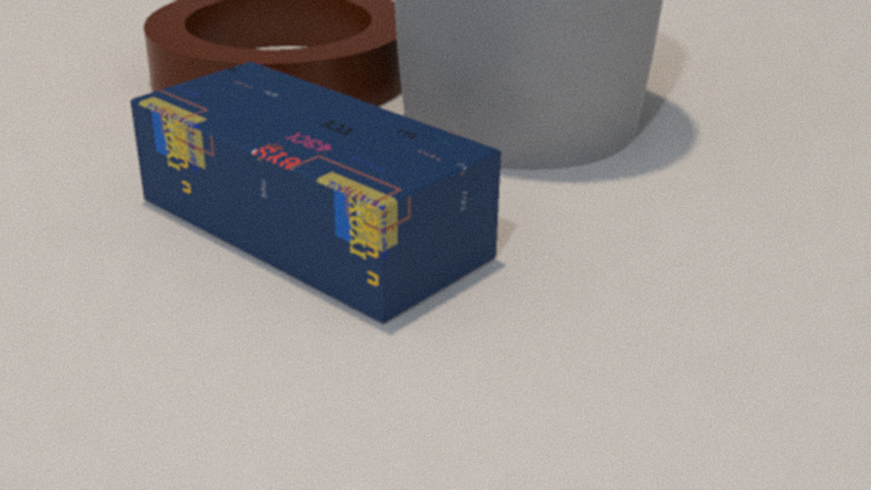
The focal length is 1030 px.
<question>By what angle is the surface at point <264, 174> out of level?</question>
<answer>90 degrees</answer>
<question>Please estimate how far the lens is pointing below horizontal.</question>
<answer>29 degrees</answer>
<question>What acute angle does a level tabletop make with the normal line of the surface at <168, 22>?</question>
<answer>90 degrees</answer>
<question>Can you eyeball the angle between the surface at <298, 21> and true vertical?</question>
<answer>0 degrees</answer>
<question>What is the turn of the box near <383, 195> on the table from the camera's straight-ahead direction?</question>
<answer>49 degrees</answer>
